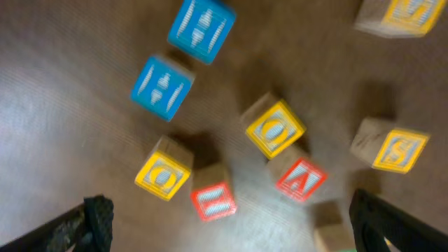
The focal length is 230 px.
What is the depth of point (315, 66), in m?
0.173
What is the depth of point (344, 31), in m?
0.165
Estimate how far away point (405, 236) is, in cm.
6.1
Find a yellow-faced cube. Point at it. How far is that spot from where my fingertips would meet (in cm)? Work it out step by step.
Where the fingertips would meet: at (222, 207), depth ≈ 9.5 cm
Yellow-faced cube: at (274, 127), depth ≈ 15.6 cm
Ahead = object depth - fingertip depth = 15.6 - 9.5 = 6.1 cm
Right of the fingertips ≈ 3.6 cm
Down from the fingertips ≈ -3.3 cm
Distance = sqrt(ahead^2 + right^2 + down^2) = sqrt(6.1^2 + 3.6^2 + (-3.3)^2) = 7.8 cm
